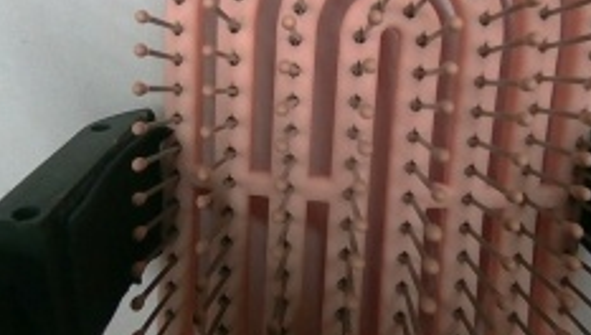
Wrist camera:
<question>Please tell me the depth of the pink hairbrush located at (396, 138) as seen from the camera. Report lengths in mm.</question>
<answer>The pink hairbrush located at (396, 138) sits about 80 mm away.</answer>
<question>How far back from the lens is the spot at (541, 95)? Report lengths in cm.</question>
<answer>Estimated at 7.7 cm.</answer>
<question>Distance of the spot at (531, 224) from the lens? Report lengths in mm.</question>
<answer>I'd estimate 81 mm.</answer>
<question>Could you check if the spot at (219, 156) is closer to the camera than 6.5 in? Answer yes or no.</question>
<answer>Yes</answer>
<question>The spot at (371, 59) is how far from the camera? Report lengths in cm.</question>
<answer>7.6 cm.</answer>
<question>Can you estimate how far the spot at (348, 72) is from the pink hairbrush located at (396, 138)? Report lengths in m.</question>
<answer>About 0.012 m, straight-line.</answer>
